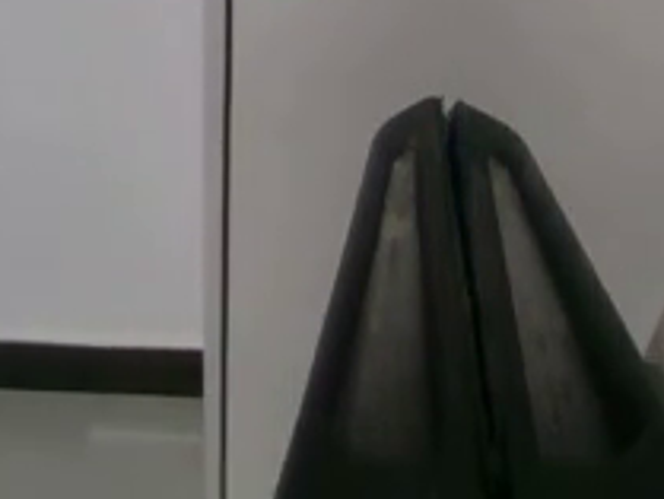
Prompt: I need the actual distance from pixel (455, 30) to pixel (106, 154), not the on-screen one. [cm] A rough figure will do.
Response: 55 centimeters.

Prompt: What's the depth of pixel (582, 30) in this frame, in cm? A rough figure will do.
Response: 49 centimeters.

Prompt: How far is pixel (455, 30) from me, looking through this camera, in cm? A rough figure will do.
Response: 48 centimeters.

Prompt: Along the viewing direction, how far away is pixel (11, 414), in cm? A rough figure will do.
Response: 118 centimeters.

Prompt: What's the camera's distance to pixel (11, 154), in cm? A rough figure will do.
Response: 96 centimeters.

Prompt: What's the depth of pixel (277, 239) in this frame, in cm? A rough figure will do.
Response: 58 centimeters.

